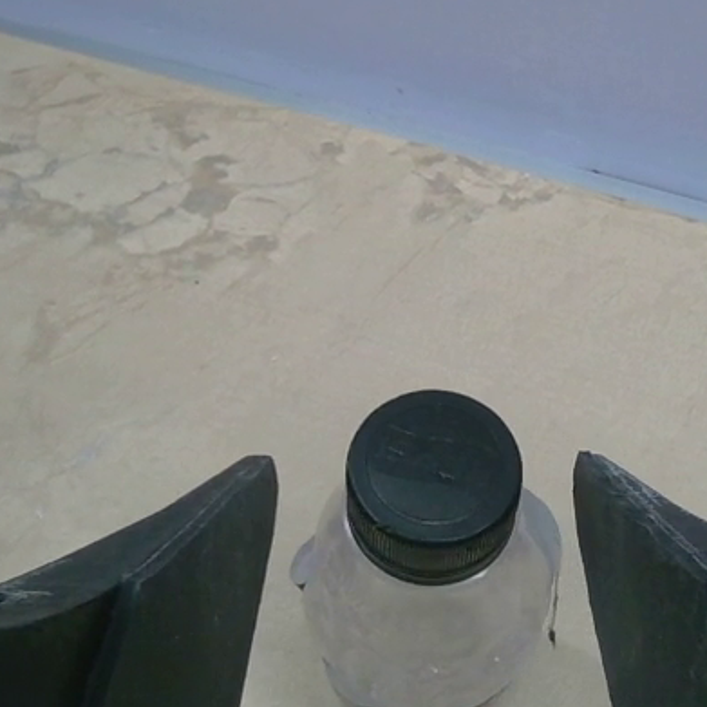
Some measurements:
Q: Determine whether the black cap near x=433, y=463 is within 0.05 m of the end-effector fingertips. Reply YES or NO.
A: YES
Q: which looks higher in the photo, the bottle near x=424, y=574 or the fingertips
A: the fingertips
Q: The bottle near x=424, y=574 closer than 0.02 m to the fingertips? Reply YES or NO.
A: NO
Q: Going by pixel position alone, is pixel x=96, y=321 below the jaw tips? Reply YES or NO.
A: NO
